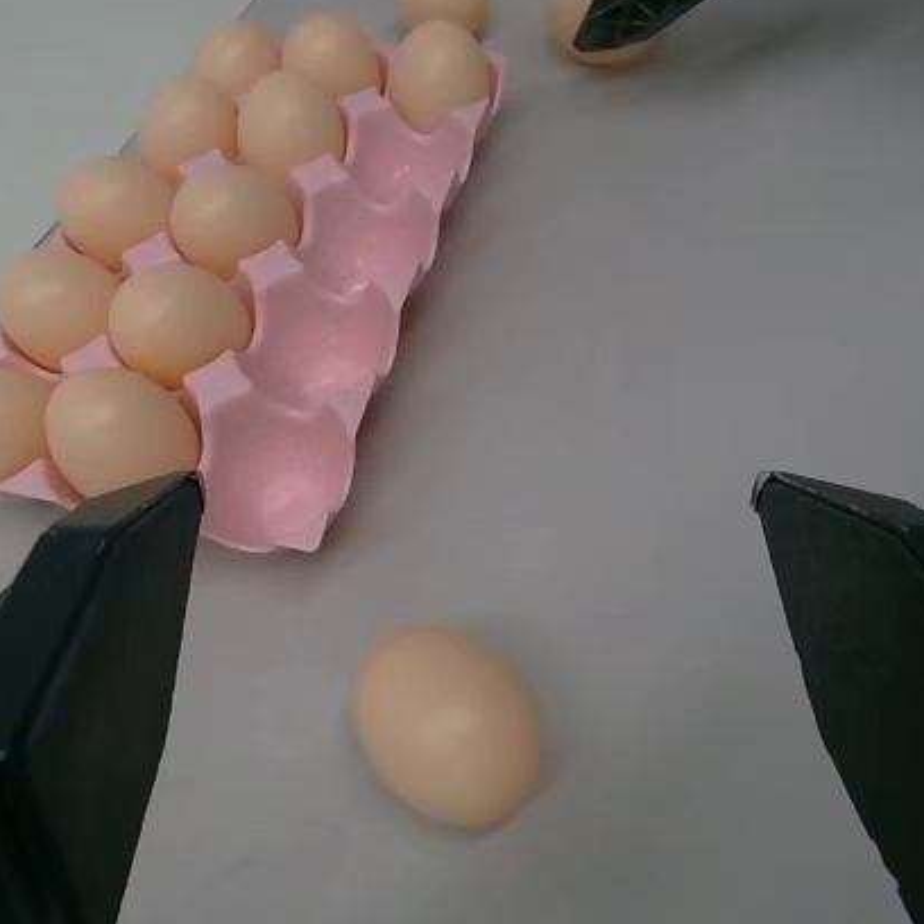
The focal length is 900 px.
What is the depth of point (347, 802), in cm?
21.8
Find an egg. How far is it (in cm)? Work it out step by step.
Position in the image: (447, 721)
Opposite edges: (366, 666), (532, 791)
Apparent size = √((532 − 366)² + (791 − 666)²) = 208 px
True size ≈ 4.6 cm
Distance = focal length × true size / apparent size = 900 × 4.6 / 208 = 19.9 cm
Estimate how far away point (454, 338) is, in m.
0.305
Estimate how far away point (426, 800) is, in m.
0.196
